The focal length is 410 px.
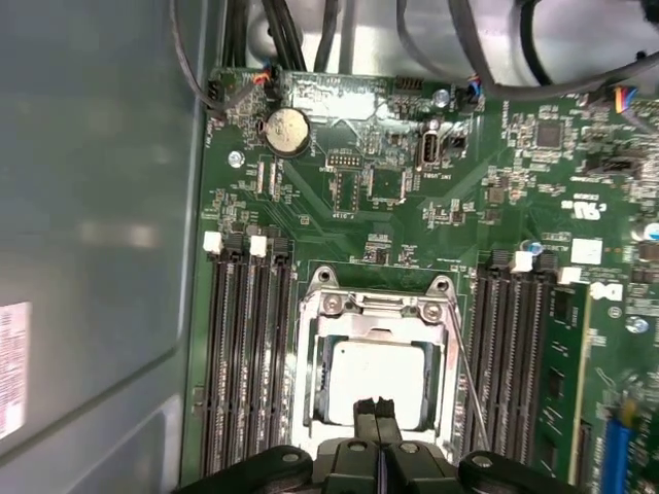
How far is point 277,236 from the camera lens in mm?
193

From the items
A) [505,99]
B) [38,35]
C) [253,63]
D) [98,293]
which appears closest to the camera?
[38,35]

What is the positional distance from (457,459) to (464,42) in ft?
0.595

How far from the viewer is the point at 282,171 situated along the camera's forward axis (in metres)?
0.194

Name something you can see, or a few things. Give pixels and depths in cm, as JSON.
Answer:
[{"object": "glossy green motherboard", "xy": [341, 176], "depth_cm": 19.3}, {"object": "cpu", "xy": [375, 373], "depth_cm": 18.6}]

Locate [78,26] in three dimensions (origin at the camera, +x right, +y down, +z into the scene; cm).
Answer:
(-6.2, -5.7, 10.0)

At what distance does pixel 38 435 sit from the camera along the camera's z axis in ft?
0.332

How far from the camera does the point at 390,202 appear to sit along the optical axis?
0.193m

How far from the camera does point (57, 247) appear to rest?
103 millimetres

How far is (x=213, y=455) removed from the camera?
0.641 ft

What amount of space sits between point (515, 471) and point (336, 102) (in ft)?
0.531

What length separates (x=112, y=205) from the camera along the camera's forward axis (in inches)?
4.99

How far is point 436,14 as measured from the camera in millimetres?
203

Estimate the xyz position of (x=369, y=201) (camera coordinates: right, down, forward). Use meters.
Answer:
(0.020, -0.025, 0.193)

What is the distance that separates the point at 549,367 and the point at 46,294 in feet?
0.627

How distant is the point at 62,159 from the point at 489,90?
16.0 centimetres

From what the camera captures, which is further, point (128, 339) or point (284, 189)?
point (284, 189)

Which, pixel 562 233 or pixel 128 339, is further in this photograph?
pixel 562 233
